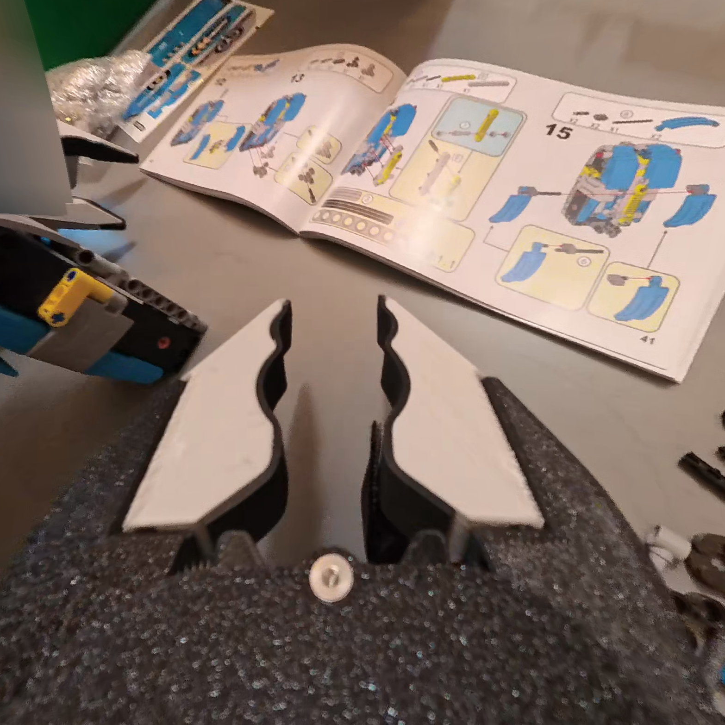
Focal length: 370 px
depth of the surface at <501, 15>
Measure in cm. Somewhere near 22.8 cm.
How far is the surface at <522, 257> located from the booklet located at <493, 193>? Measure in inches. Roughly 1.5 in in a straight line.
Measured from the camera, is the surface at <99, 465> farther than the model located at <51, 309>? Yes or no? No.
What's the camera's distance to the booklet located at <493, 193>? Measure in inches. It's 7.1 in away.
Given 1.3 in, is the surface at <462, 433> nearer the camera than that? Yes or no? No.
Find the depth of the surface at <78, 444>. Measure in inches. Around 8.3 in.
